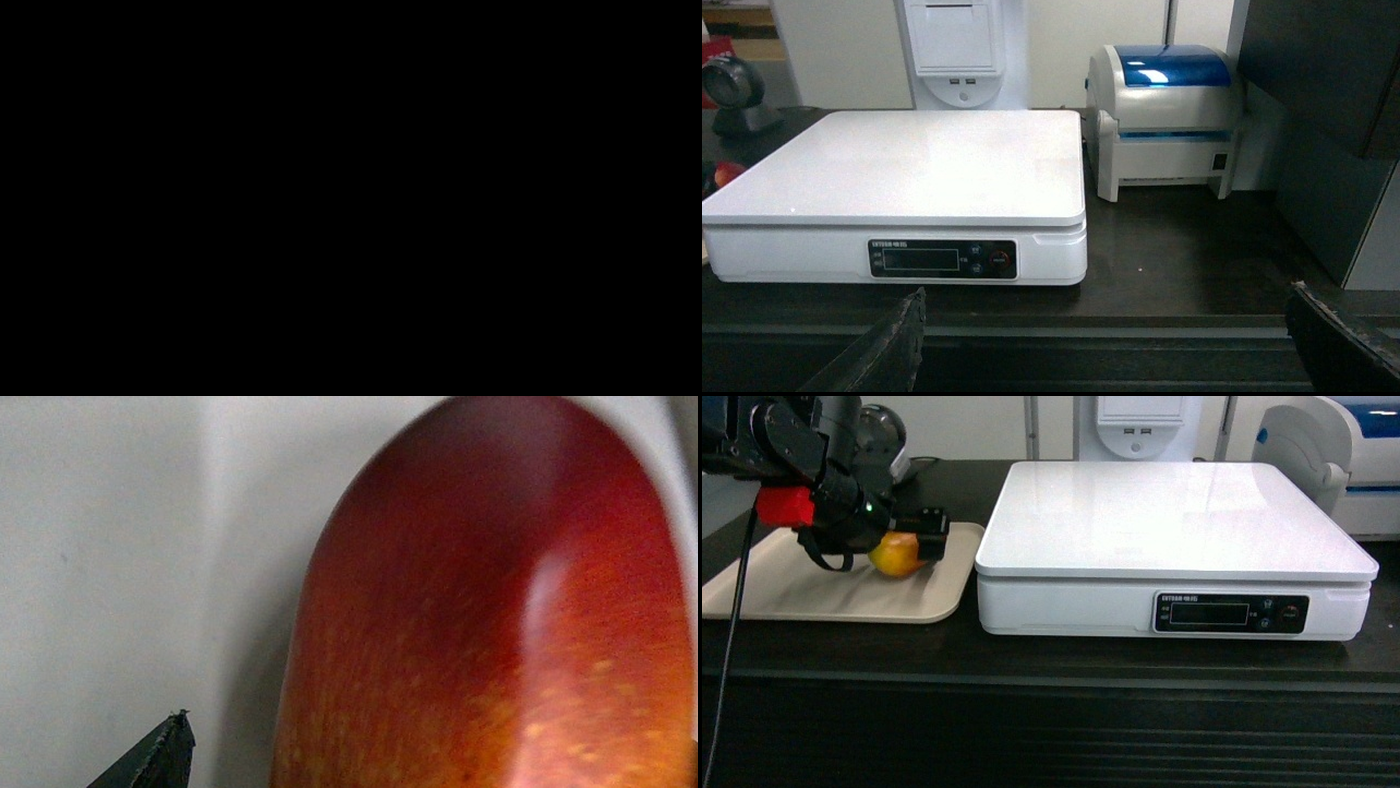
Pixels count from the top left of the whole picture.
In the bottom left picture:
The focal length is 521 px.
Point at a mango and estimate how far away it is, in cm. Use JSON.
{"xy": [484, 675], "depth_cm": 5.8}
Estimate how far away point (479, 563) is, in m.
0.06
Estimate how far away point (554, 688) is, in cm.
5.8
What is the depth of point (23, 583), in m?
0.12
